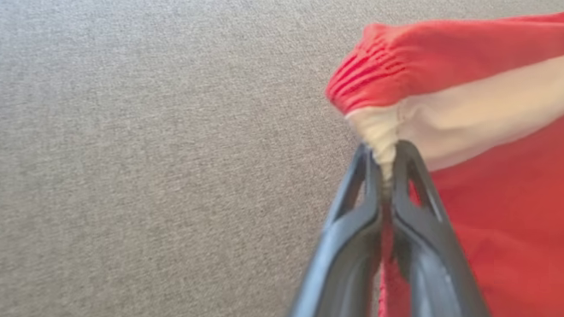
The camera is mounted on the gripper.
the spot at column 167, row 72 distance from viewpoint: 219 millimeters
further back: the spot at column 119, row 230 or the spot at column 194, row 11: the spot at column 194, row 11
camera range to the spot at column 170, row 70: 220 millimeters
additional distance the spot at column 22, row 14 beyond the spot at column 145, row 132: 41 millimeters
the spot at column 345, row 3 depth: 278 millimeters
